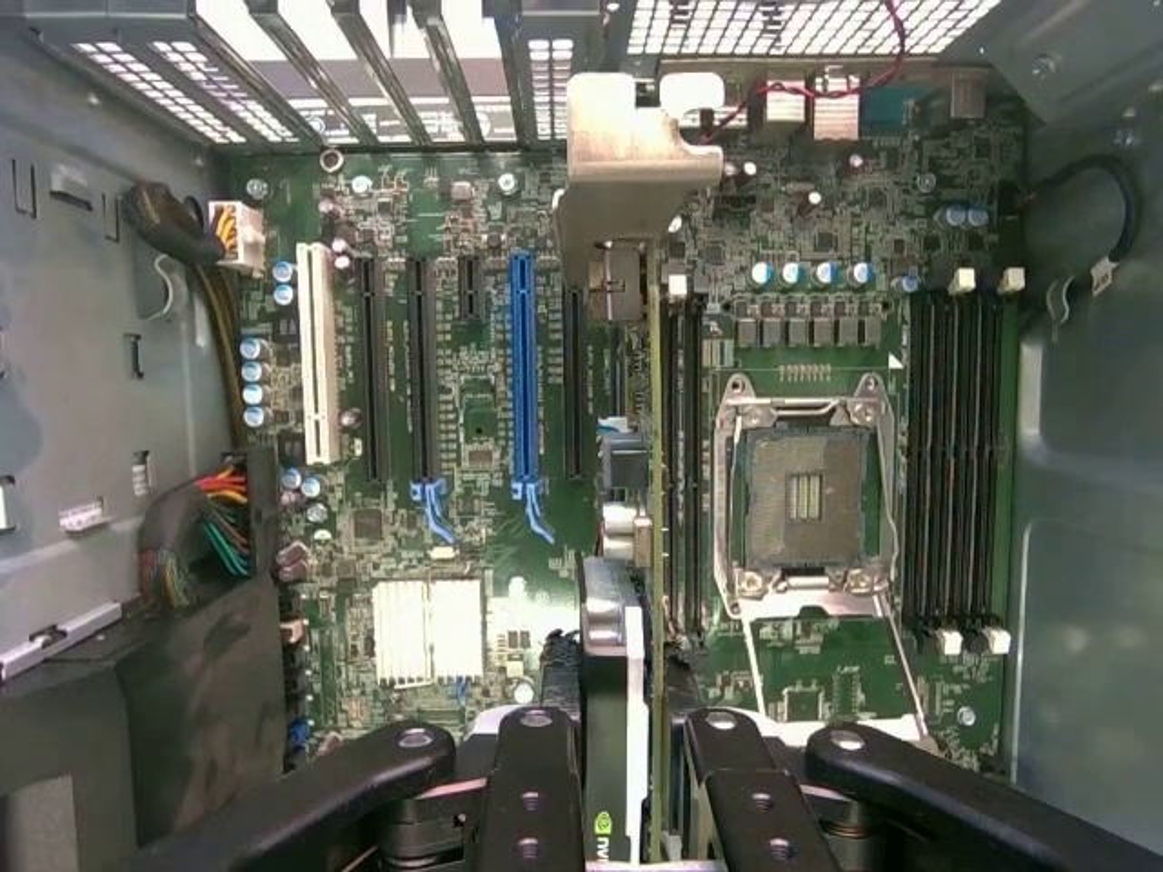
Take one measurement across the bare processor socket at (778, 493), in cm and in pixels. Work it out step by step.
Actual size ~ 7.5 cm
Opposite edges: (713, 493), (889, 493)
Apparent size = 889 - 713 = 176 px
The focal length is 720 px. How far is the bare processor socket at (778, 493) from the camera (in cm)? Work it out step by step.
Depth = focal length * actual size / apparent size = 720 * 7.5 / 176 = 30.7 cm
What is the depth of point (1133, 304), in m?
0.243
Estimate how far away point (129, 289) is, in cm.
23.1
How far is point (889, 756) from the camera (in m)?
0.099
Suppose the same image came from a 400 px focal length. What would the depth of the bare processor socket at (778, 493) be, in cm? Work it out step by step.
Depth = focal length * actual size / apparent size = 400 * 7.5 / 176 = 17.0 cm
